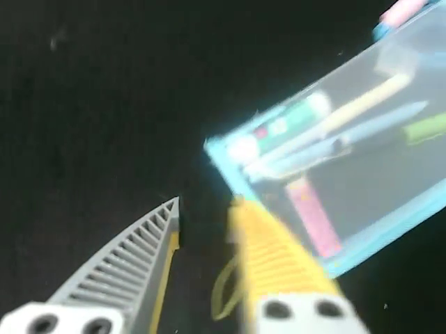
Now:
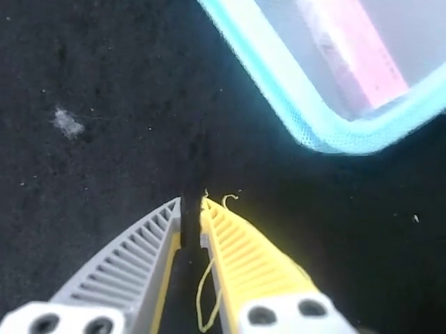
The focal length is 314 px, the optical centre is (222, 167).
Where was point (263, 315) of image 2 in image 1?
on the gripper
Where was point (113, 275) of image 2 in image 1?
on the gripper
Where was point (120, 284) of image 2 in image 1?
on the gripper
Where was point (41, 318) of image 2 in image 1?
on the gripper
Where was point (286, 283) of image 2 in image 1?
on the gripper
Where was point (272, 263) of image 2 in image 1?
on the gripper
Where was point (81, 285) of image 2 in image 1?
on the gripper
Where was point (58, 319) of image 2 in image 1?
on the gripper
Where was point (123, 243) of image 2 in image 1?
on the gripper
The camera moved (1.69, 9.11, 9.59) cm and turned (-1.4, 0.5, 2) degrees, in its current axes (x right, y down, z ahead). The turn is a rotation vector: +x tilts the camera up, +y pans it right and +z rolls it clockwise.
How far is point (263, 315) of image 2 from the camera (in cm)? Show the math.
In image 1: it moves with the camera, so can't triangulate
Depth by eye ≈ 7.8 cm
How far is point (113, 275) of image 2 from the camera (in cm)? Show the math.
In image 1: it moves with the camera, so can't triangulate
Depth by eye ≈ 9.8 cm
